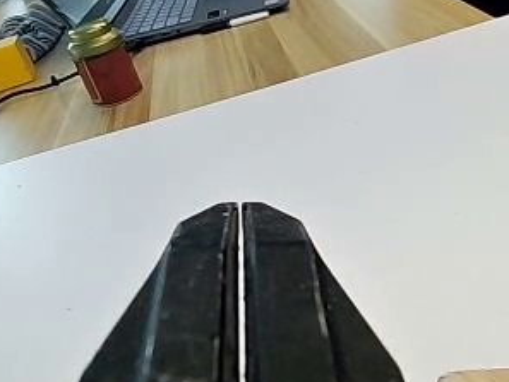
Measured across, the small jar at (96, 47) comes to 4.9 cm.
